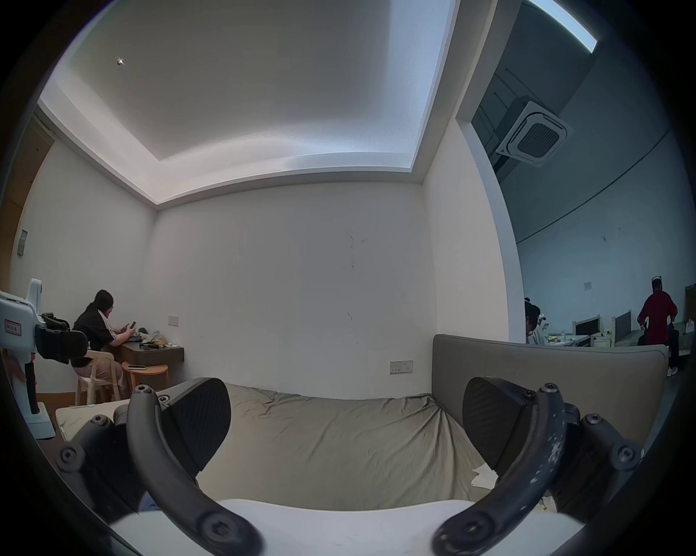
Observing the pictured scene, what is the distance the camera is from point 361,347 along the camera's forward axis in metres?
1.486

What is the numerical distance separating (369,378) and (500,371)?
1019mm

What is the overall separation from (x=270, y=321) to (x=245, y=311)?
244 millimetres

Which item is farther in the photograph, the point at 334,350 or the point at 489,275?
the point at 334,350

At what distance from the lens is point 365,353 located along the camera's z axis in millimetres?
1474

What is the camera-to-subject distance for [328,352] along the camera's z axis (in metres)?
1.488

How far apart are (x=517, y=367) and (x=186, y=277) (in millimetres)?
2535

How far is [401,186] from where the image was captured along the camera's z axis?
5.796ft

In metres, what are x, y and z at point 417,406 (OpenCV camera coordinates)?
(0.473, 0.881, 1.191)

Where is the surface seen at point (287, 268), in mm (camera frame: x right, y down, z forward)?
(-500, -79, 1642)

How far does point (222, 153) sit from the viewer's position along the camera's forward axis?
1809 millimetres

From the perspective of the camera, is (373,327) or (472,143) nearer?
(472,143)

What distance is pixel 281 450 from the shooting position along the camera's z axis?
0.677 m

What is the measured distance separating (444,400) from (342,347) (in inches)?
32.56

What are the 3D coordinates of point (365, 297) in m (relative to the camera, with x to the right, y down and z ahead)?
(0.133, 0.145, 1.565)

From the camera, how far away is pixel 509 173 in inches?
116.68

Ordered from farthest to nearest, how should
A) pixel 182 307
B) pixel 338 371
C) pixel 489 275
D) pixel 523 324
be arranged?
pixel 182 307
pixel 338 371
pixel 489 275
pixel 523 324

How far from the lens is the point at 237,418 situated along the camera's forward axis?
2.940 ft

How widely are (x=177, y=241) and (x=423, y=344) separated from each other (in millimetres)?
2697

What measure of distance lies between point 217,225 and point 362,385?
6.559 ft

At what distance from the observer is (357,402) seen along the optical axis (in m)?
1.322

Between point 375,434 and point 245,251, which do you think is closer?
point 375,434

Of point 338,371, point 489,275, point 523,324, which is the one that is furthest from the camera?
point 338,371
